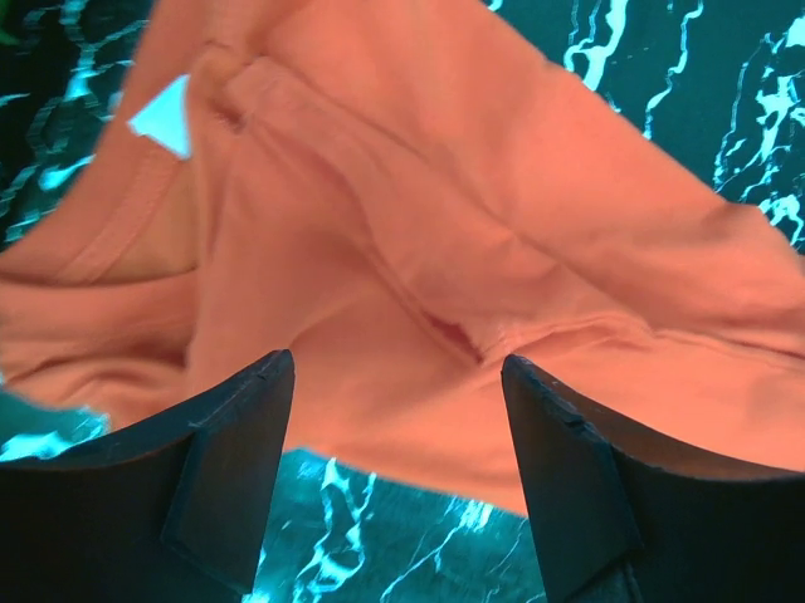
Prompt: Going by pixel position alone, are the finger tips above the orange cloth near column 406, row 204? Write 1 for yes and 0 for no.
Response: 0

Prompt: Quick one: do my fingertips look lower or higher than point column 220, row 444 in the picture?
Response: higher

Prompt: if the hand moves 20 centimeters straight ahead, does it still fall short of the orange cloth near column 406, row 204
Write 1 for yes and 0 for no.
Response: 0

